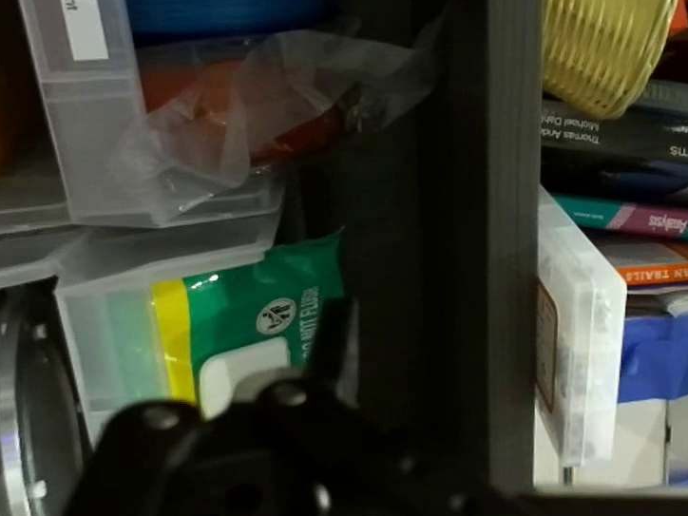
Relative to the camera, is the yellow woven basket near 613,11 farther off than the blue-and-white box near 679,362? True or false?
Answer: false
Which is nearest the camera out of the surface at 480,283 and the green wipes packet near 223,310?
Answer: That would be the surface at 480,283.
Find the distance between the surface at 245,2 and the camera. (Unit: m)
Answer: Looks like 0.455 m.
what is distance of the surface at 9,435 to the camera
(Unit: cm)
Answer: That's 41.3 cm.
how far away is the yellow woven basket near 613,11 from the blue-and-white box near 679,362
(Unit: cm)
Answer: roughly 26.6 cm
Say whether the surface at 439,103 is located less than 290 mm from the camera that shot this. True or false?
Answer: false
